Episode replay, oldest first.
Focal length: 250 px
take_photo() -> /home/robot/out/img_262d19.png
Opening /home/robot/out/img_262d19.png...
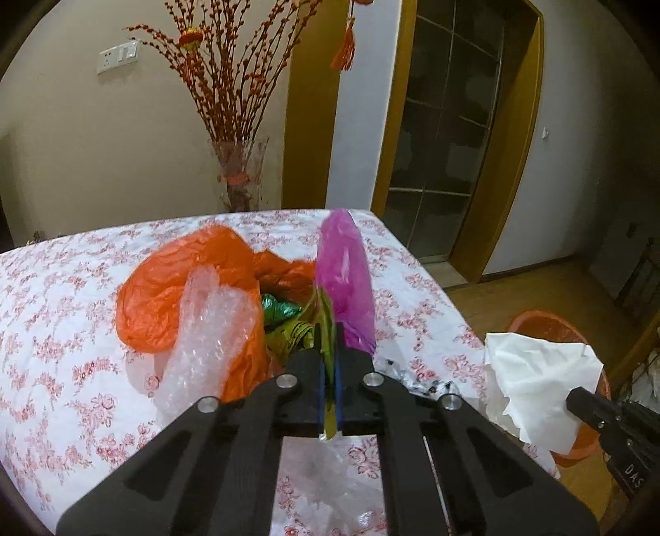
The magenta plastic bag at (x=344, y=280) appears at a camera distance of 6.5 inches.
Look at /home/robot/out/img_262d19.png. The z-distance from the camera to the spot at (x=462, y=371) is 9.3 inches.
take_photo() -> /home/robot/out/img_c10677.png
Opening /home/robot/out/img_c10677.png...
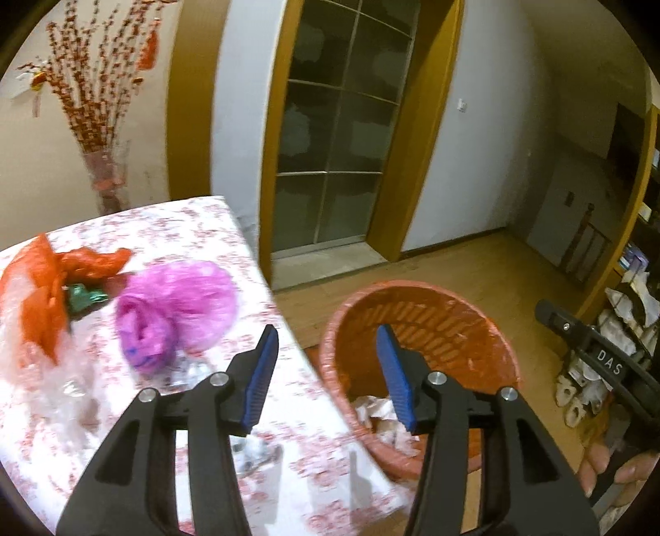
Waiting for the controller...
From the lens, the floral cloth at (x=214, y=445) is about 1.9 inches away.
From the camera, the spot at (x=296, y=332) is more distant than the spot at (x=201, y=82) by 25.0 inches.
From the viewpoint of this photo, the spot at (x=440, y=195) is 67.1 inches away.
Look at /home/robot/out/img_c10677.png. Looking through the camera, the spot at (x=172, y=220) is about 15.6 inches away.
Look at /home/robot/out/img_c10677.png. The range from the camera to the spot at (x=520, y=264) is 95.3 inches.
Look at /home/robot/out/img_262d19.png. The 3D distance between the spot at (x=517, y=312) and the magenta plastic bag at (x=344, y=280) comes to 76.0 inches.
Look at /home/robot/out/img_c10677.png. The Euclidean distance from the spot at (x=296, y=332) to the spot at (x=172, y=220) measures 36.0 inches.
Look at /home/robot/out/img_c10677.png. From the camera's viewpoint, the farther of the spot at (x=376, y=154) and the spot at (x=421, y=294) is the spot at (x=376, y=154).
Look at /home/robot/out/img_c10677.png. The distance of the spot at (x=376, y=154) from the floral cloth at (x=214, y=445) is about 68.4 inches.
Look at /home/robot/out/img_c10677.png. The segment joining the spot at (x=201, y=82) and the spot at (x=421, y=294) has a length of 34.3 inches.
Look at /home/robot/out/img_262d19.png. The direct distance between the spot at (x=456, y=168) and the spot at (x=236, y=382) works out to 66.0 inches.
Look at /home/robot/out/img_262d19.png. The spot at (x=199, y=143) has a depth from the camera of 26.6 inches.
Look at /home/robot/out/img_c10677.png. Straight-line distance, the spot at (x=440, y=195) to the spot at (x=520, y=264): 67.6 inches.
